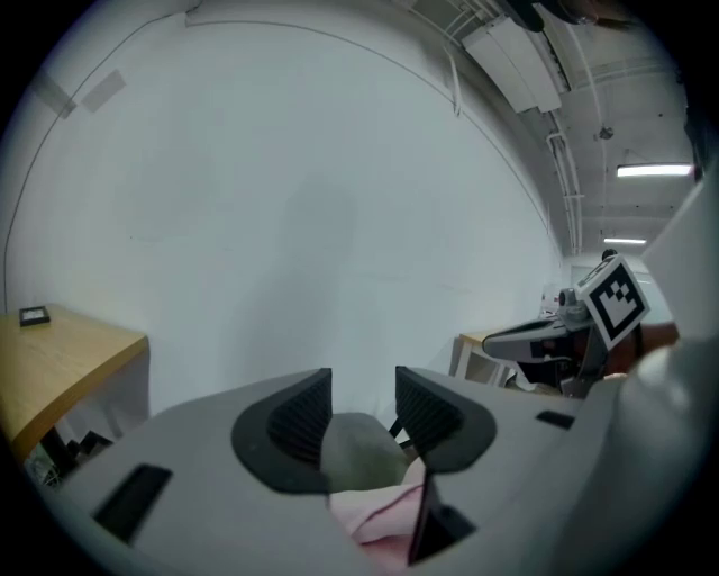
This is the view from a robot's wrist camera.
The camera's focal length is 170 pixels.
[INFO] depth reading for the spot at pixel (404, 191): 59 cm
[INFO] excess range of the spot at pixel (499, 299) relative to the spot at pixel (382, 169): 45 cm
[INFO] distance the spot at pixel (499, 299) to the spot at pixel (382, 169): 113 cm
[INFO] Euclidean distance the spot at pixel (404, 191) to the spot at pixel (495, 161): 106 cm
